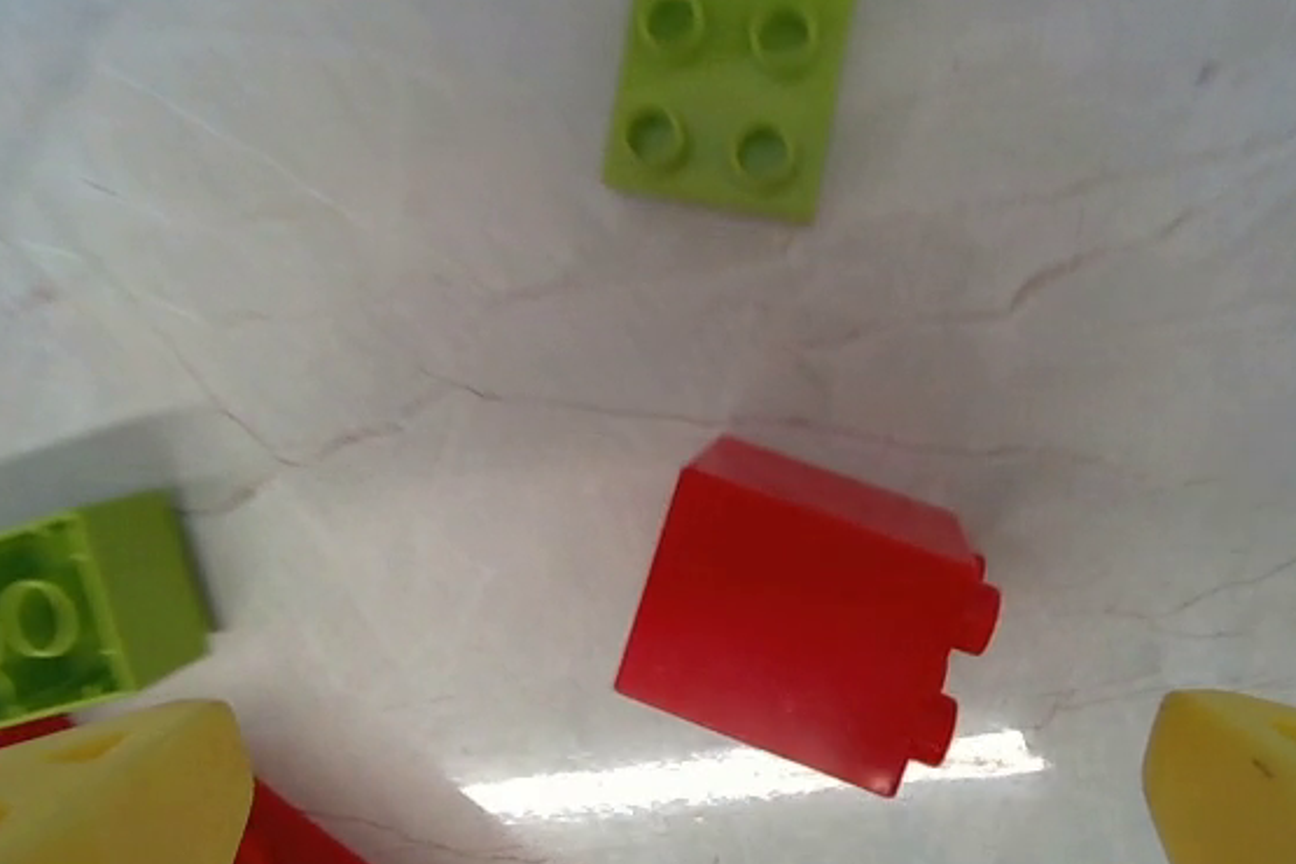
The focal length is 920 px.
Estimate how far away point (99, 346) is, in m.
0.167
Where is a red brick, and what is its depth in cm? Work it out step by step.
Location: (806, 617)
Edge pixels: (655, 556), (948, 666)
Apparent span = √((948 − 655)² + (666 − 556)²) = 313 px
Actual span ≈ 3.8 cm
Depth = focal length × actual span ÷ apparent span = 920 × 3.8 ÷ 313 = 11.2 cm
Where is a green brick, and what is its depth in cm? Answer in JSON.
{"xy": [59, 608], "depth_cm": 14.9}
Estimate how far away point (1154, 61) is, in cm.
12.8
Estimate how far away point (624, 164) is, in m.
0.135
